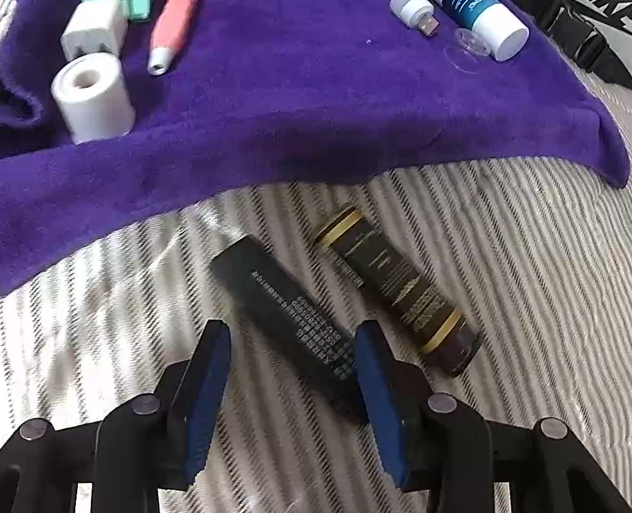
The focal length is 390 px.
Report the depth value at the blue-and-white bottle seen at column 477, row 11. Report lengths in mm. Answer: roughly 210 mm
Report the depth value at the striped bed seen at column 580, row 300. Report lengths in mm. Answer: roughly 171 mm
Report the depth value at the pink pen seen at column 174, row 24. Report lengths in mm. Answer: roughly 162 mm
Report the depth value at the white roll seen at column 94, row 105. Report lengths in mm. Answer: roughly 119 mm
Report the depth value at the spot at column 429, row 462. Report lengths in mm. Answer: roughly 67 mm
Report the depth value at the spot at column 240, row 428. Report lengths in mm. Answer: roughly 119 mm
